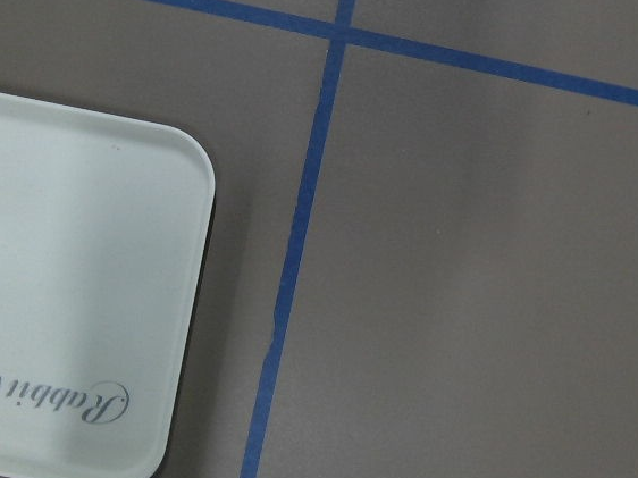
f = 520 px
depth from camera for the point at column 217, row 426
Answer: 12.8 inches.
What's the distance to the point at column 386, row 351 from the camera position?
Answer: 12.9 inches.
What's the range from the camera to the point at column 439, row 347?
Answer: 12.9 inches.
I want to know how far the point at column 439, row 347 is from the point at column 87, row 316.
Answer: 8.6 inches.
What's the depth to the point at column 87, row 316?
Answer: 12.7 inches.
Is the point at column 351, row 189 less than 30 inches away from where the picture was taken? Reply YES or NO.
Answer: YES.
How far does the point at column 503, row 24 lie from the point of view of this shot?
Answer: 12.9 inches.
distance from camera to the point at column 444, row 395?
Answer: 12.9 inches.
